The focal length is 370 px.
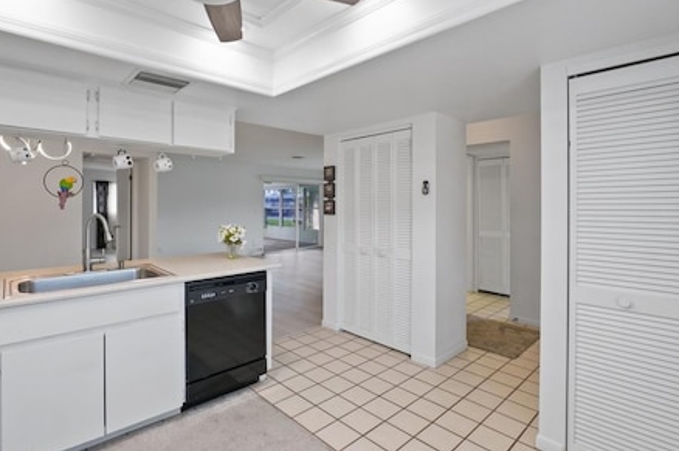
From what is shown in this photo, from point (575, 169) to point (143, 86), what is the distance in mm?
2768

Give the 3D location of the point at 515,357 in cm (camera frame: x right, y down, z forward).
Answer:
(161, 120, 359)

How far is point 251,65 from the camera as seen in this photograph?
8.15ft

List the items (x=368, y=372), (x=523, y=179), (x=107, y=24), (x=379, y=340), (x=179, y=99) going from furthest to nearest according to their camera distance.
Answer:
1. (x=523, y=179)
2. (x=379, y=340)
3. (x=368, y=372)
4. (x=179, y=99)
5. (x=107, y=24)

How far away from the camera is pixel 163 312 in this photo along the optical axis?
7.80 feet

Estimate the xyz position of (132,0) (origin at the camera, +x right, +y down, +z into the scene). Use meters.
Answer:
(-1.15, -1.25, 1.88)

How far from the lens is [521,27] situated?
168 cm

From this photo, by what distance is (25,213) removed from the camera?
4.14 m

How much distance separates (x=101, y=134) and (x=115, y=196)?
14.5 feet

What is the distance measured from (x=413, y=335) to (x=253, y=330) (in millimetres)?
1477

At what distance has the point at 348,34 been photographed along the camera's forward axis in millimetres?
2071

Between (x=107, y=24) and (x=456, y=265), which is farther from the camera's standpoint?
(x=456, y=265)

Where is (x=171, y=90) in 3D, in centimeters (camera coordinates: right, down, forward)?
(-122, -98, 252)

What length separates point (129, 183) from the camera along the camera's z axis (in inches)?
254

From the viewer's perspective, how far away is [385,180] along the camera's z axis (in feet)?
11.9

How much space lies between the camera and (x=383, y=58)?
2.02 metres

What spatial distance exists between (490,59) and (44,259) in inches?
204

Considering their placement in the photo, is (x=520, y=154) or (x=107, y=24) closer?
(x=107, y=24)

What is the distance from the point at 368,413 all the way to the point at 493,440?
771mm

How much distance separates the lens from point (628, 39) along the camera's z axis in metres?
1.82

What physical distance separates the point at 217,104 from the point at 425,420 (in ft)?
9.10

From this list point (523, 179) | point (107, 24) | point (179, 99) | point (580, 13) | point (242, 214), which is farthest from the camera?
point (242, 214)

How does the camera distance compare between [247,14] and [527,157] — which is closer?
[247,14]
